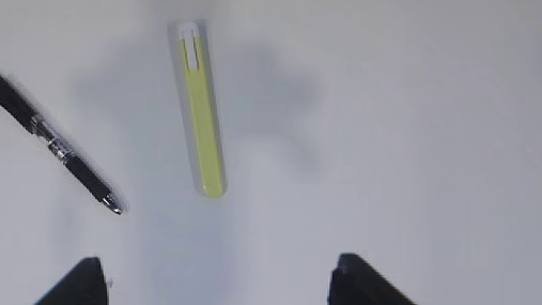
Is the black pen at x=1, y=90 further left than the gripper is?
Yes.

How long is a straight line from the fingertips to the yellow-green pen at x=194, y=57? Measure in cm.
27.4 cm.

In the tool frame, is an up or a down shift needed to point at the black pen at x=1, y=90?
Down.

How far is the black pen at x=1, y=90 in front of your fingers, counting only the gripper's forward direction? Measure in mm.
284 mm.

